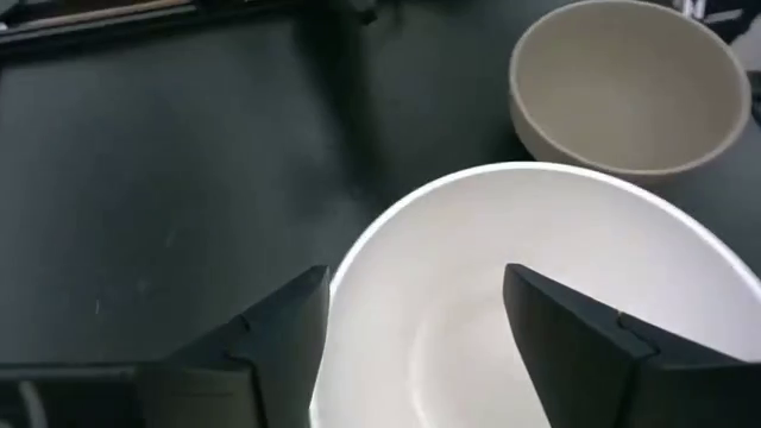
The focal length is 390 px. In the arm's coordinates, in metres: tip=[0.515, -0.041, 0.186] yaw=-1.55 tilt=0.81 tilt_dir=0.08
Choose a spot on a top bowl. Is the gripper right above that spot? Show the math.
Top bowl: at (630, 88)
Spot straight below the gripper: (416, 361)
Offset right in the image: about 0.186 m
Offset up in the image: about 0.207 m
Image right, in the arm's axes = (cos(yaw), sin(yaw)) = (cos(-1.55), sin(-1.55)) = (0.021, -1.000)
Image up, in the arm's axes = (-sin(yaw), cos(yaw)) = (1.000, 0.021)
Move = offset right * image right + offset up * image up = 0.186 * (0.021, -1.000) + 0.207 * (1.000, 0.021) = (0.211, -0.182) m
Target = tip + move = (0.515, -0.041) + (0.211, -0.182) = (0.726, -0.223) m
Distance to move = sqrt(0.211^2 + (-0.182)^2) = 0.279 m
Lined up (within 0.02 m)? 0.279 >= 0.02, so no
